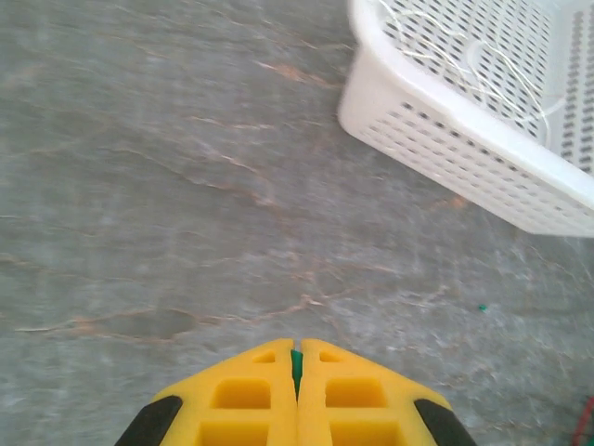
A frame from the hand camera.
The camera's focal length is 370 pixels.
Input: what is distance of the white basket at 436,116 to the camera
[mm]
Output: 172 millimetres.
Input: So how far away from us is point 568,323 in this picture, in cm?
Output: 29.3 centimetres.
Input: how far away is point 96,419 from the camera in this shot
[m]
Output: 0.178 metres.
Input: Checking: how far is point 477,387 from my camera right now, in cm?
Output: 25.1 centimetres.
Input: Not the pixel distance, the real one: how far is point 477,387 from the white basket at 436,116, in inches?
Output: 7.6 inches.
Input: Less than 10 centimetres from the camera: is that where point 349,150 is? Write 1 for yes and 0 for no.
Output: 0
